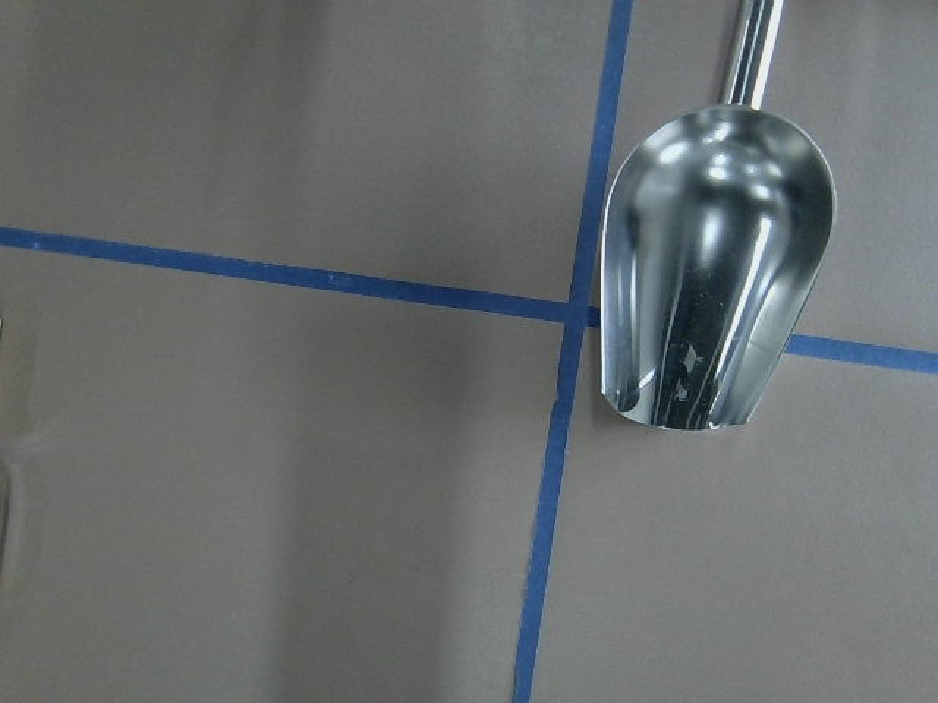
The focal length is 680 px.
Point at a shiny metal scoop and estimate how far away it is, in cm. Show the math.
Position in the image: (717, 280)
Edges: (612, 184), (825, 244)
Apparent size = √((825 − 612)² + (244 − 184)²) = 221 px
Actual size ≈ 9.5 cm
Distance = focal length × actual size / apparent size = 680 × 9.5 / 221 = 29.2 cm
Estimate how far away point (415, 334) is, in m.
0.347
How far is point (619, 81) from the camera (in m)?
0.340
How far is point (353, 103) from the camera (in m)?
0.350
